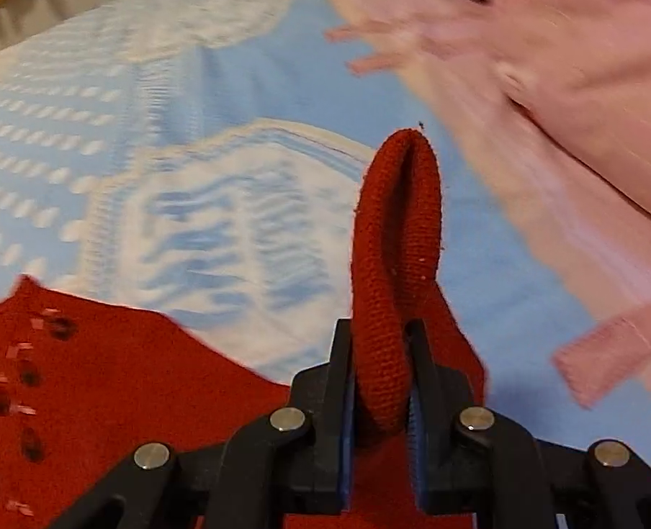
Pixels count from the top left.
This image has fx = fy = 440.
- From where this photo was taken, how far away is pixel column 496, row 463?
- 6.5 cm from the camera.
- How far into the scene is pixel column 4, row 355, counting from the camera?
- Roughly 29.4 cm from the viewpoint.
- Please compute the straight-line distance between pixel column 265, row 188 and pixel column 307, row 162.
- Best guess: 4.8 cm.
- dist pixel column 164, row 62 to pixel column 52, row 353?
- I get 46.4 cm.
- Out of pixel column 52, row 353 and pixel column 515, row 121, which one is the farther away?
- Pixel column 515, row 121 is farther.
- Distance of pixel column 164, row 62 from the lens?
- The camera is 57.6 cm from pixel column 164, row 62.
